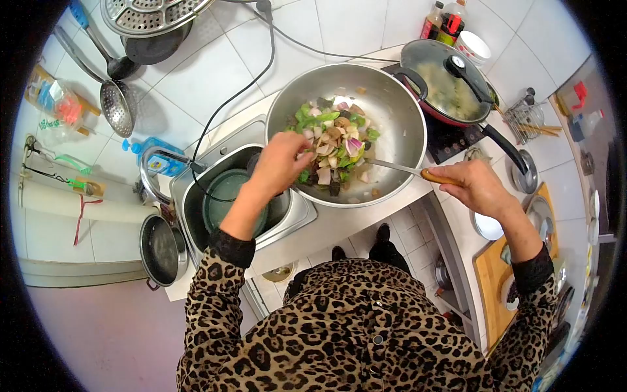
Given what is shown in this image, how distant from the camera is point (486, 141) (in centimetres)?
52.8

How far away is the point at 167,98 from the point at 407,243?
4.985 ft

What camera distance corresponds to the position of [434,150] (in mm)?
512

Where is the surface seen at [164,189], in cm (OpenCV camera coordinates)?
(-64.7, 0.9, 67.7)

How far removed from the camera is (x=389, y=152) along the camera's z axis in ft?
1.570

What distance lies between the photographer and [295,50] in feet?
1.730

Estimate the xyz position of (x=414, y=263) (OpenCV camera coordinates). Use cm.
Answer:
(67.5, 52.2, 119.8)

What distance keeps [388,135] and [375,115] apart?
0.230 ft

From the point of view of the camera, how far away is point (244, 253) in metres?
0.293

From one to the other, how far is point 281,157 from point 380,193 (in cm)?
25.5

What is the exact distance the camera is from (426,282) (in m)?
1.164

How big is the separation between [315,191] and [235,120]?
438 millimetres

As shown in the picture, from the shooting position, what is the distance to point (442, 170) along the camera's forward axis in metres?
0.285

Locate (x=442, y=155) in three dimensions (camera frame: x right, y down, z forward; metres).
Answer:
(0.363, -0.091, 0.492)

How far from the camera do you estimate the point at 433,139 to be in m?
0.510

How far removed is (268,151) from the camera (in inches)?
12.78
